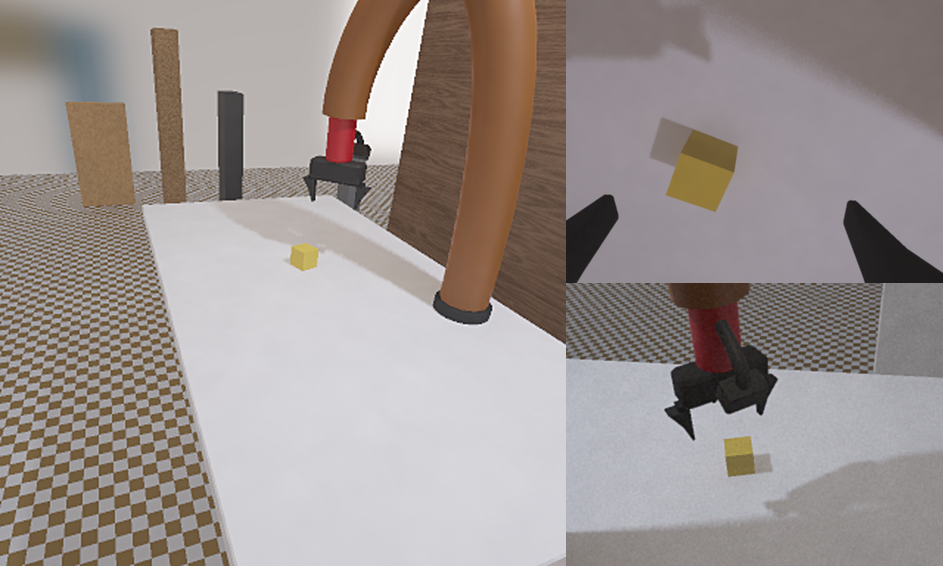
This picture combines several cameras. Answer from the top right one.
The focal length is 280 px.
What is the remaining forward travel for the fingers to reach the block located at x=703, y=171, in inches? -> 3.1 inches from the fingertips.
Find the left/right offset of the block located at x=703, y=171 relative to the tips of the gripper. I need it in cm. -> Something like 2.7 centimetres to the left.
